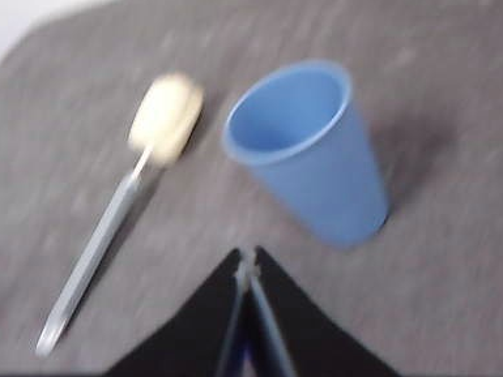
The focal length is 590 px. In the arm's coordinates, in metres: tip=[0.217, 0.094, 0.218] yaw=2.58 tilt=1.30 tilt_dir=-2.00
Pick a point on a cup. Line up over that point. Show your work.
Cup: at (310, 151)
Going straight down, the gripper lands: below the picture
Gap right in the picture ~ -0.009 m
Gap up in the picture ~ 0.162 m
Picture right, in the arm's axes = (cos(yaw), sin(yaw)) = (cos(2.58), sin(2.58)) = (-0.846, 0.533)
Picture up, in the arm's axes = (-sin(yaw), cos(yaw)) = (-0.533, -0.846)
Move = gap right * picture right + gap up * picture up = -0.009 * (-0.846, 0.533) + 0.162 * (-0.533, -0.846) = (-0.079, -0.142) m
Goal = tip + move = (0.217, 0.094) + (-0.079, -0.142) = (0.138, -0.048) m
Length of the move = sqrt((-0.079)**2 + (-0.142)**2) = 0.162 m
Lined up already (within 0.02 m)? 0.162 >= 0.02, so no
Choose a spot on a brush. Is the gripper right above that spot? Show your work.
Brush: at (124, 191)
Going straight down, the gripper lands: below the picture
Gap right in the picture ~ -0.206 m
Gap up in the picture ~ 0.301 m
Picture right, in the arm's axes = (cos(yaw), sin(yaw)) = (cos(2.58), sin(2.58)) = (-0.846, 0.533)
Picture up, in the arm's axes = (-sin(yaw), cos(yaw)) = (-0.533, -0.846)
Move = gap right * picture right + gap up * picture up = -0.206 * (-0.846, 0.533) + 0.301 * (-0.533, -0.846) = (0.014, -0.364) m
Goal = tip + move = (0.217, 0.094) + (0.014, -0.364) = (0.231, -0.270) m
Length of the move = sqrt(0.014**2 + (-0.364)**2) = 0.364 m
Lined up (within 0.02 m)? 0.364 >= 0.02, so no
